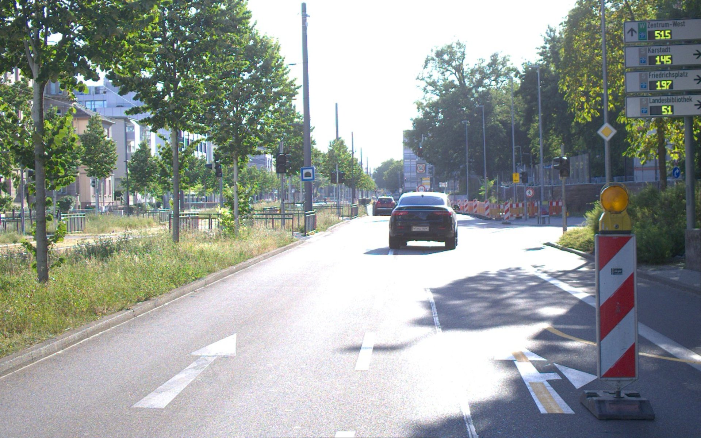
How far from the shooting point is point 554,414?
29.9 ft

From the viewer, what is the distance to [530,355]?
40.9 ft

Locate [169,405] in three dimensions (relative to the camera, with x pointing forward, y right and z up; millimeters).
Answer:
(9260, -1323, -1403)

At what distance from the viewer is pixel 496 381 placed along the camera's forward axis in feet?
35.1

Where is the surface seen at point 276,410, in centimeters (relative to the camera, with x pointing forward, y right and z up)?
(916, -53, -142)

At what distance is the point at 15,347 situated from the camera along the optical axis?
11763 mm

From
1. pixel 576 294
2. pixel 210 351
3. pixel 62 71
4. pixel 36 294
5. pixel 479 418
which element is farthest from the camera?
pixel 576 294

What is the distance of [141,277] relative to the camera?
1831 cm

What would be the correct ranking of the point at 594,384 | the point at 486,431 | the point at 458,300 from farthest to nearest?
the point at 458,300
the point at 594,384
the point at 486,431

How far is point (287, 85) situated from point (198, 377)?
2581 centimetres

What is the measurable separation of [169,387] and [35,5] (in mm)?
7683

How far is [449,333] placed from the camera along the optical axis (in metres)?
14.4

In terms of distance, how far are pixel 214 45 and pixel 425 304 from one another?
11.1 meters

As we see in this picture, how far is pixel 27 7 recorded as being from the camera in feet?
57.3

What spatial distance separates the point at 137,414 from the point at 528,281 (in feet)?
49.6

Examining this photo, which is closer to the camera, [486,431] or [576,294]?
[486,431]

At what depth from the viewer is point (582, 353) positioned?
12770mm

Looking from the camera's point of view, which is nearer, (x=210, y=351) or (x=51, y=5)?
(x=210, y=351)

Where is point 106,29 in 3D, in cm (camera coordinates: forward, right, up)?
(1646, -318, 242)

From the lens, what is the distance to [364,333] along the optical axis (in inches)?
561

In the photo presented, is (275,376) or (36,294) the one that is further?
(36,294)

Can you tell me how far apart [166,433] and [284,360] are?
379 cm

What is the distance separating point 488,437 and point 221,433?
5.78ft
